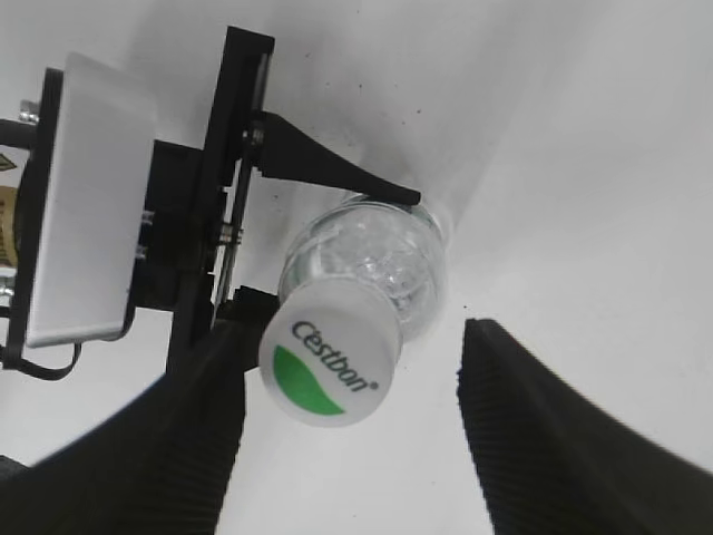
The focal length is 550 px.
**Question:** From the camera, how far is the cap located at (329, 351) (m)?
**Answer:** 0.121 m

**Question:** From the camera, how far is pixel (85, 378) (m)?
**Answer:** 0.331 m

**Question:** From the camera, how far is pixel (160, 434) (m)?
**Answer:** 0.077 m

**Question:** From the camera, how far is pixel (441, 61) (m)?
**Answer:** 0.271 m

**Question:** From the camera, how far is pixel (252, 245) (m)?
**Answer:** 0.303 m

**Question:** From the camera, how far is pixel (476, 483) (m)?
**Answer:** 0.310 m

